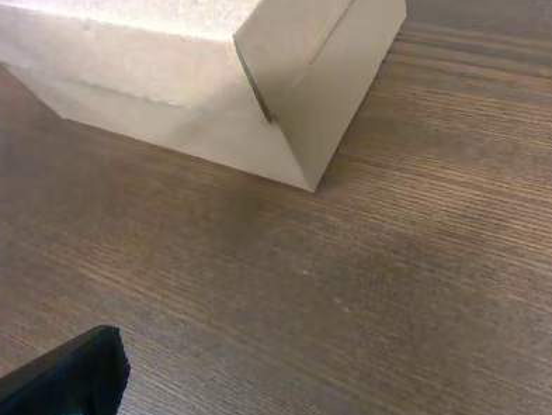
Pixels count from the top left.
What's the along-axis gap between the gripper tips and the box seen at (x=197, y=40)? No need to be exact. Write numbers in words.
nine centimetres
The box is the target. How far do I shift sideways and vertically to align? No need to be exact. Write numbers in words.
left: five centimetres and up: five centimetres
